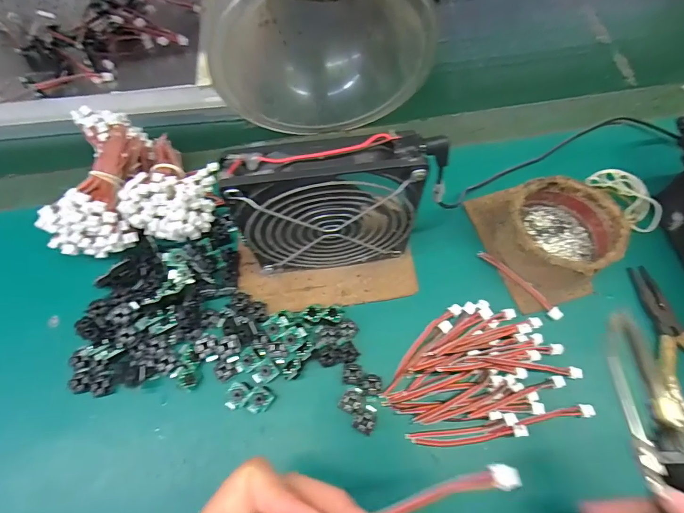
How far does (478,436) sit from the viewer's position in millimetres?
254

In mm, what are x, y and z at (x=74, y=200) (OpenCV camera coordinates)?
(-202, -43, 281)

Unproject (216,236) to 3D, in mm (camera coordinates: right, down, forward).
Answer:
(-108, -17, 320)

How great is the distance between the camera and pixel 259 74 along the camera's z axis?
1.054ft

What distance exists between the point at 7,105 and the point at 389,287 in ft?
1.473

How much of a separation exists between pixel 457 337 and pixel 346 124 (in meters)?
0.226

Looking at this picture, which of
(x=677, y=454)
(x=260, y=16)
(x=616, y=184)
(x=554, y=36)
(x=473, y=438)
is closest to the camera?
(x=677, y=454)

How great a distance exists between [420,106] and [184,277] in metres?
0.326

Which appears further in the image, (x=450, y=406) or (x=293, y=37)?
(x=293, y=37)

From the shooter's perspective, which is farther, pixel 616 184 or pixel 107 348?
pixel 616 184

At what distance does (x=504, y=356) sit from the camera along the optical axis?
0.270 meters

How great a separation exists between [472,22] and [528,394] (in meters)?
0.436

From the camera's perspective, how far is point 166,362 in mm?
276

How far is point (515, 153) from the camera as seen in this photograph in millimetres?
372

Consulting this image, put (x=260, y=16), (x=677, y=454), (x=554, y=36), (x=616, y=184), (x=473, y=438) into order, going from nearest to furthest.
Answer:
(x=677, y=454), (x=473, y=438), (x=260, y=16), (x=616, y=184), (x=554, y=36)

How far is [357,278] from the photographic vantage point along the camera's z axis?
1.003 feet

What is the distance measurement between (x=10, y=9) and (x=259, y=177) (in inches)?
20.68

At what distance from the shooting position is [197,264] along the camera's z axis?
0.962 feet

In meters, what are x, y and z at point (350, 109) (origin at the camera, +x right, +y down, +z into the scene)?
(0.008, -0.142, 0.357)

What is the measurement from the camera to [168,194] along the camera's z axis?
0.982ft

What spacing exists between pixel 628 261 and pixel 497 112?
0.609 feet

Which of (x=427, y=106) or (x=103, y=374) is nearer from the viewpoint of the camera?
(x=103, y=374)

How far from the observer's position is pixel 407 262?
0.311 metres
